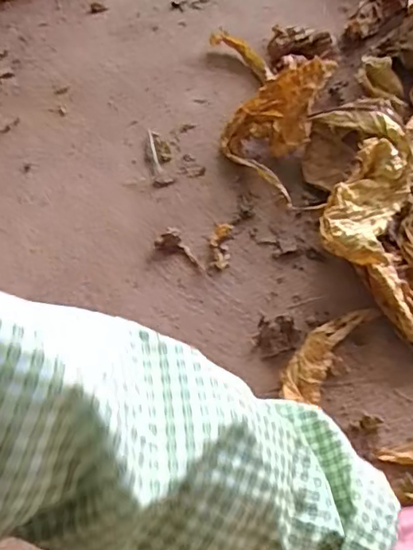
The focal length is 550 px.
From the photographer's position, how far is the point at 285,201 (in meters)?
0.63

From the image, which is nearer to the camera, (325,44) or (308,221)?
(308,221)

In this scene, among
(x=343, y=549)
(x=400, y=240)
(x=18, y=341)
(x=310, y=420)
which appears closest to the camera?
(x=18, y=341)

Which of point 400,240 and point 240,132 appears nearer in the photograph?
point 400,240

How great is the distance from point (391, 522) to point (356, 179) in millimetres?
372

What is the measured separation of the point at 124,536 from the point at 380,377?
0.34 metres

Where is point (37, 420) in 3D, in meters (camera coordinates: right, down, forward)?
(-0.056, 0.049, 0.188)

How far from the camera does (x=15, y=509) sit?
0.638ft

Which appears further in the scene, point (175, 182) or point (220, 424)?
point (175, 182)

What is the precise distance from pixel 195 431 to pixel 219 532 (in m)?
0.05

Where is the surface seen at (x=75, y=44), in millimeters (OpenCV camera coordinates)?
(-197, -349, 836)

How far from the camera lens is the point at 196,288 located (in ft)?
1.96

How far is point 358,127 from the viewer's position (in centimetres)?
62.1

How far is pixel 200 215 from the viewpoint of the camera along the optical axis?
0.64 m

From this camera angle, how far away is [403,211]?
59.8 cm

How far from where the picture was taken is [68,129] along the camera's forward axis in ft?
2.45

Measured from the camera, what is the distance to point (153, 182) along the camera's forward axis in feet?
2.23

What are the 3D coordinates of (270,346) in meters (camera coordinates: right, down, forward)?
(0.064, 0.071, 0.541)

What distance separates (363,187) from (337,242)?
3.36 inches

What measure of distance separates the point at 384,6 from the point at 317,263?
18.15 inches

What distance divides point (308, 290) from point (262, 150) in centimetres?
20.8

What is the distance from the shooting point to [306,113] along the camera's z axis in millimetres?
642

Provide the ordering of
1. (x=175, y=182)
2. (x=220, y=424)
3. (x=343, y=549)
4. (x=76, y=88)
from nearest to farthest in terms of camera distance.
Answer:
(x=220, y=424) → (x=343, y=549) → (x=175, y=182) → (x=76, y=88)
